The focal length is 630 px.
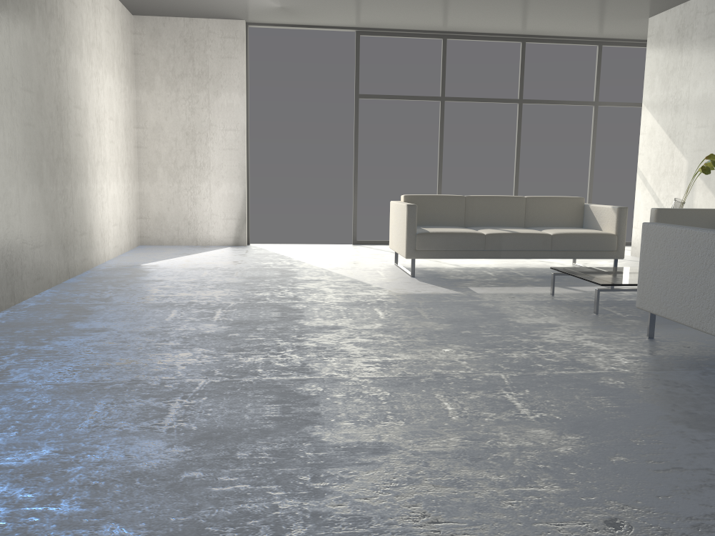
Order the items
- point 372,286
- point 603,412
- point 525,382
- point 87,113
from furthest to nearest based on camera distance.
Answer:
point 87,113 → point 372,286 → point 525,382 → point 603,412

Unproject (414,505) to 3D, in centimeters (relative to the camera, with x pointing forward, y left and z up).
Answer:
(155, -14, -58)

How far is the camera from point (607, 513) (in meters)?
1.53

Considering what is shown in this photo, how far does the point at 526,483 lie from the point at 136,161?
6.31m

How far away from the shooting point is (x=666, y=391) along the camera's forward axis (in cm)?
242

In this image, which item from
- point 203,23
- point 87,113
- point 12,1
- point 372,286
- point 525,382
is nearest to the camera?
point 525,382

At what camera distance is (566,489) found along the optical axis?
1643mm

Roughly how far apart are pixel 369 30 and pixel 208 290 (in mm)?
4216

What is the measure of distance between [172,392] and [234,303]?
1679mm

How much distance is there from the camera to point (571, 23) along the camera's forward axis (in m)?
6.90

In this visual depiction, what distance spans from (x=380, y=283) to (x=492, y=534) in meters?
3.45

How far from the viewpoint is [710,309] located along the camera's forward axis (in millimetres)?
2686

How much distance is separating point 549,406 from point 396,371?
2.10 feet

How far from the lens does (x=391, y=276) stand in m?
5.17

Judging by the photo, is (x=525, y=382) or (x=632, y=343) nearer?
(x=525, y=382)

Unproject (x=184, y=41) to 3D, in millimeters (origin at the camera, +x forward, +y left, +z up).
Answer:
(6930, 1894, 2484)

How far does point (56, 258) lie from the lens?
452cm

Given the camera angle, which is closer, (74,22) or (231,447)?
(231,447)

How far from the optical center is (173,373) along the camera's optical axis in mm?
2546

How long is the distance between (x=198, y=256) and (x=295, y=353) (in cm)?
371

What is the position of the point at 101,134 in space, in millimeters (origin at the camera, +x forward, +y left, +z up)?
(5655, 2287, 1191)

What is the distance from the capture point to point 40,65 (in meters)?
4.21

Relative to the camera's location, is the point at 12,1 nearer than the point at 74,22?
Yes
